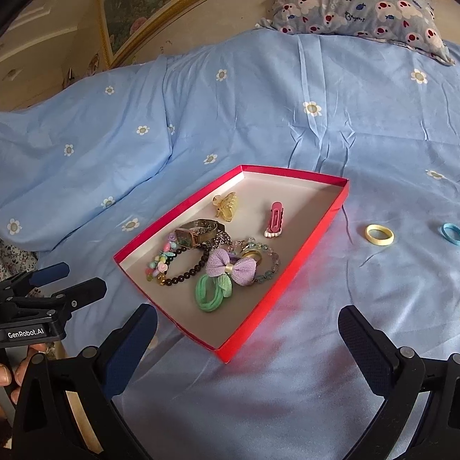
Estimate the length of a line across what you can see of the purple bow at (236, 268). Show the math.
Physical span ≈ 4.7 cm
Edge pixels: (207, 260), (254, 273)
Span in pixels = √((254 - 207)² + (273 - 260)²) = 49 px
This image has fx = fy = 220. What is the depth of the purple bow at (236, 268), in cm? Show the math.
Depth = focal length · physical span / span in pixels = 220 · 4.7 / 49 = 21.1 cm
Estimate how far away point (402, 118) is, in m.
0.349
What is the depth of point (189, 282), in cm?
23.2
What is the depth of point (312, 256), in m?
0.224
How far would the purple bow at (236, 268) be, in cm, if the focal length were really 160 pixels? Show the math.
Depth = focal length · physical span / span in pixels = 160 · 4.7 / 49 = 15.3 cm
